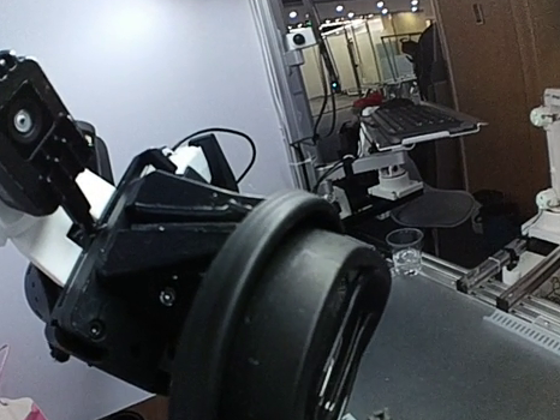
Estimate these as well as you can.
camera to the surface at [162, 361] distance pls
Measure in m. Approx. 0.16m.
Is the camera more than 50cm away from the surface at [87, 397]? Yes.
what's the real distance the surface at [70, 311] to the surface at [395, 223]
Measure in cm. Approx. 135cm.
